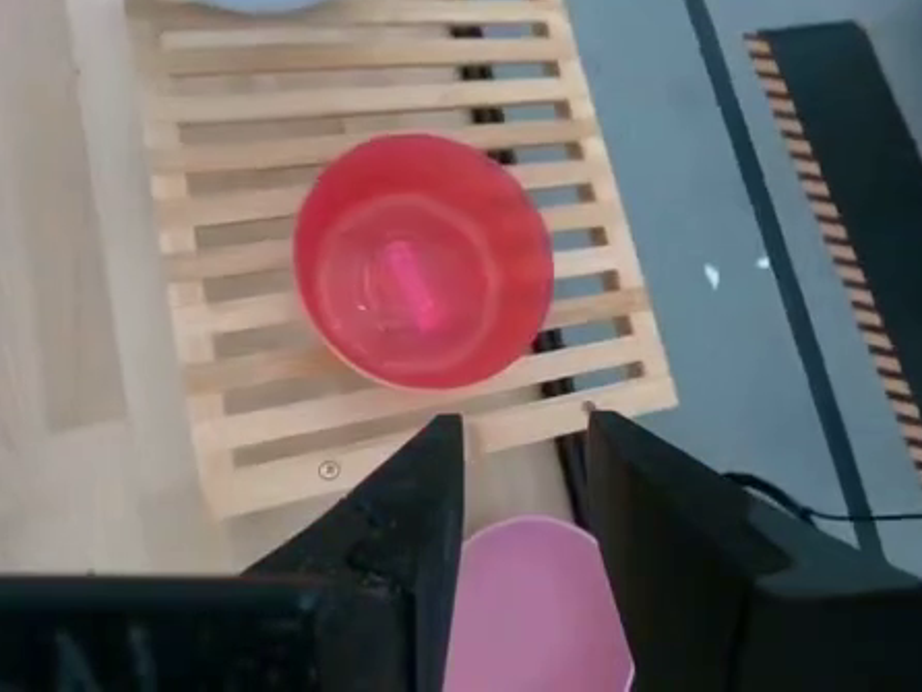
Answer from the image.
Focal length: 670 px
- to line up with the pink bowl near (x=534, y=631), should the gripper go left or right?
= right
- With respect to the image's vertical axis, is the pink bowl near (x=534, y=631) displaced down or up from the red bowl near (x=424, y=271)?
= down
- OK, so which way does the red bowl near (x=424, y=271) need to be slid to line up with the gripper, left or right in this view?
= right
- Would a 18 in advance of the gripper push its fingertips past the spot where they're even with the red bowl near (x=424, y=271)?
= Yes.
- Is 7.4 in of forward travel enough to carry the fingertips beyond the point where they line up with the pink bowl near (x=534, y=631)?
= No.
